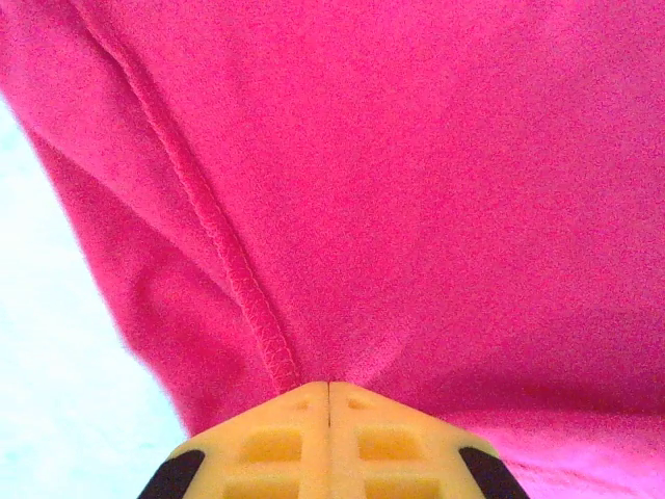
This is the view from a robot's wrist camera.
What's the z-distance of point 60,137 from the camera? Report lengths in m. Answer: 0.122 m
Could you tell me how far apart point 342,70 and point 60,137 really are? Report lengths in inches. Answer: 3.4 in
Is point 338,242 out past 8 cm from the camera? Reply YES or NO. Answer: YES
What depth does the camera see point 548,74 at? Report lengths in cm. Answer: 10.5 cm
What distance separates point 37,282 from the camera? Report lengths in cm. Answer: 13.8 cm
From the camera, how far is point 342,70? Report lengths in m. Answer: 0.110 m
